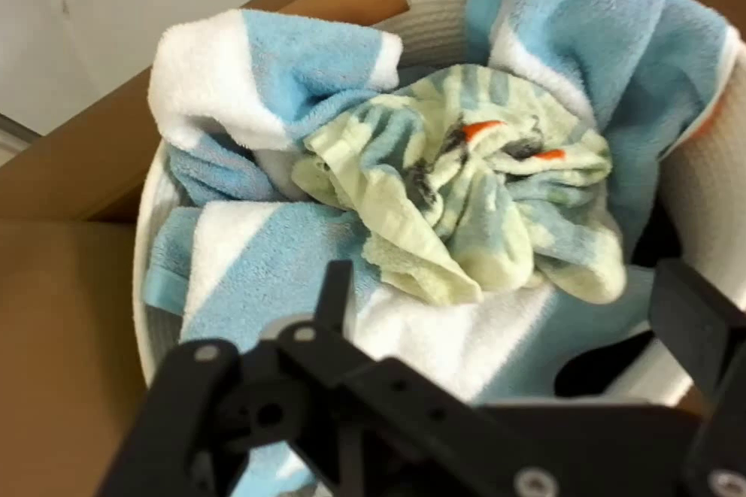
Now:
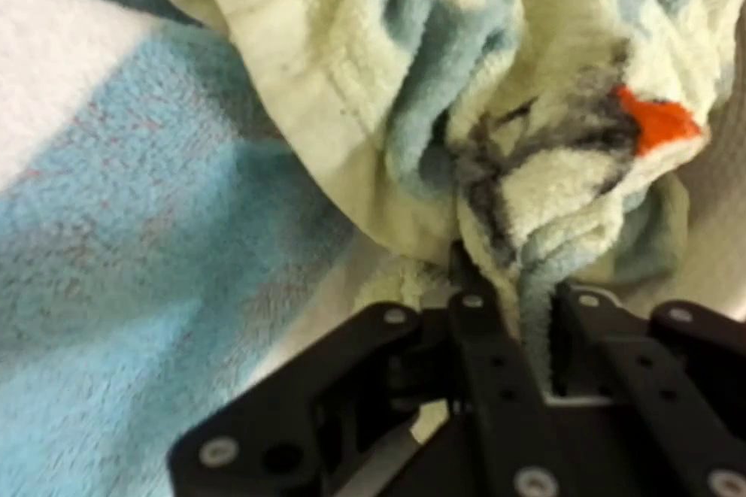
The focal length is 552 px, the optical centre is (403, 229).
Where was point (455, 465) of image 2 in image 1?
on the gripper
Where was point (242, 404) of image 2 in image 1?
on the gripper
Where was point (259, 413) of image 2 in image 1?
on the gripper
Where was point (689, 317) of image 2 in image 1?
on the gripper
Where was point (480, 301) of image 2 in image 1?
on the gripper
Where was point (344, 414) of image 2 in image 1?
on the gripper
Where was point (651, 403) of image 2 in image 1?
on the gripper
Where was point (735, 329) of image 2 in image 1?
on the gripper
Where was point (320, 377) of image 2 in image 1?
on the gripper
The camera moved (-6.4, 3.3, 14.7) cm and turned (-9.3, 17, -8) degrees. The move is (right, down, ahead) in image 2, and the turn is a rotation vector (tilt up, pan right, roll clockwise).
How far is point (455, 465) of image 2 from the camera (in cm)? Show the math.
Same point in image 1: it moves with the camera, so can't triangulate
Depth by eye ≈ 8.2 cm
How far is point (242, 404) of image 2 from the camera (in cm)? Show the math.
Same point in image 1: it moves with the camera, so can't triangulate
Depth by eye ≈ 9.3 cm
